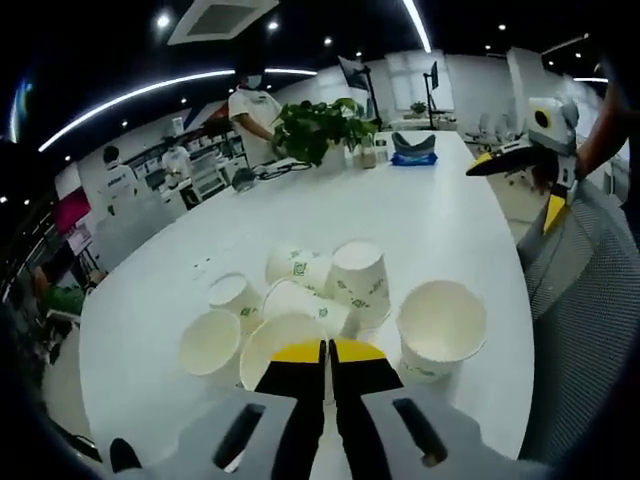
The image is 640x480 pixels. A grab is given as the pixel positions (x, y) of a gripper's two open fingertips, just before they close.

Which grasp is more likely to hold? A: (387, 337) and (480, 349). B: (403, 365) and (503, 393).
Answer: A

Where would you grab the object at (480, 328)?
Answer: [[391, 320], [484, 348]]

